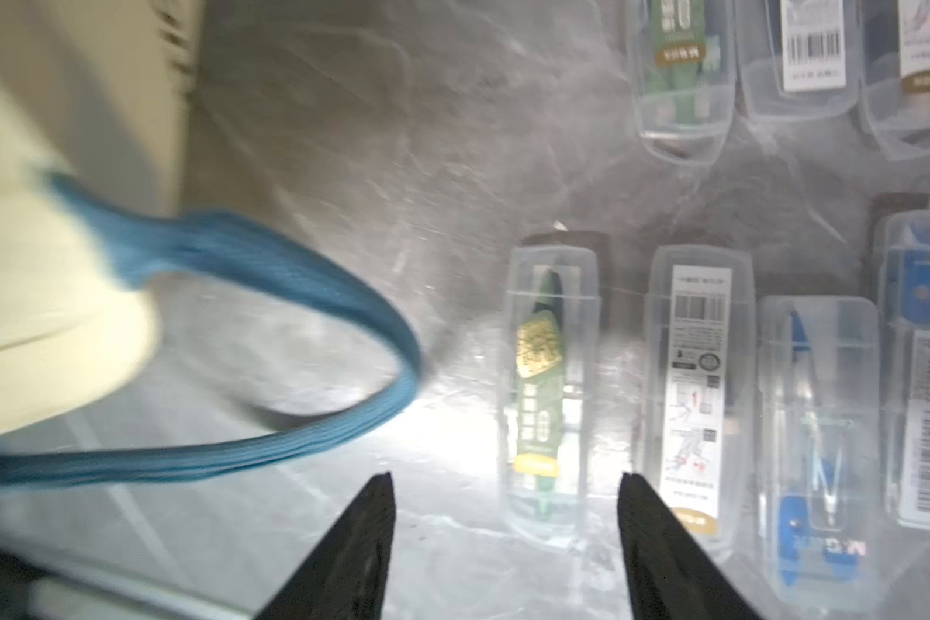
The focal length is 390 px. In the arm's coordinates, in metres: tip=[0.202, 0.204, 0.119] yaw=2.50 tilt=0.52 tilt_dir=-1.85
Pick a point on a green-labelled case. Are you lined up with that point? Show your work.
Green-labelled case: at (547, 392)
Spot straight below the gripper: (538, 384)
Offset right in the image ≈ 0.004 m
Offset up in the image ≈ -0.003 m
Image right, in the arm's axes = (cos(yaw), sin(yaw)) = (cos(2.50), sin(2.50)) = (-0.801, 0.598)
Image up, in the arm's axes = (-sin(yaw), cos(yaw)) = (-0.598, -0.801)
Move = offset right × image right + offset up × image up = 0.004 × (-0.801, 0.598) + (-0.003) × (-0.598, -0.801) = (-0.001, 0.005) m
Target = tip + move = (0.202, 0.204) + (-0.001, 0.005) = (0.201, 0.209) m
Length of the move = √((-0.001)² + 0.005²) = 0.005 m
Lined up (within 0.02 m)? 0.005 < 0.02, so yes
